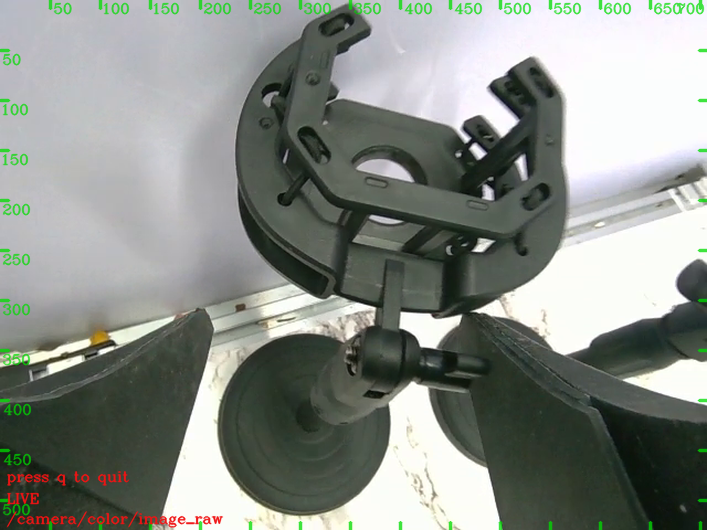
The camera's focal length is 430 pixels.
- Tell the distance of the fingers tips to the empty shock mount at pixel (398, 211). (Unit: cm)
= 5.2
